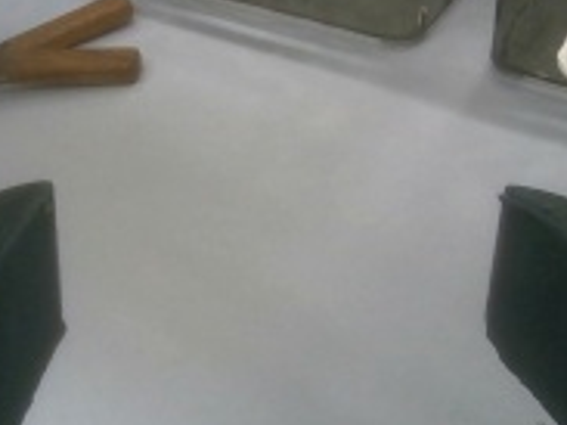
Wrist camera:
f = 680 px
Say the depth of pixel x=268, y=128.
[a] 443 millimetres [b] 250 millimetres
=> b
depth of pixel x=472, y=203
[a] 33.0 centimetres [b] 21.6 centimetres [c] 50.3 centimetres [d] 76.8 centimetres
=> b
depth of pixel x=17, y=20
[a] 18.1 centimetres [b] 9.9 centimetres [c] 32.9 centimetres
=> c
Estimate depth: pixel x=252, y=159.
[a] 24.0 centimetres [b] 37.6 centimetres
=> a
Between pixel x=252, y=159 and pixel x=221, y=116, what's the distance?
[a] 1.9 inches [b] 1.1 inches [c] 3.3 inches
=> b
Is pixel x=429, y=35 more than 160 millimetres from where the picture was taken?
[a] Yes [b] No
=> a
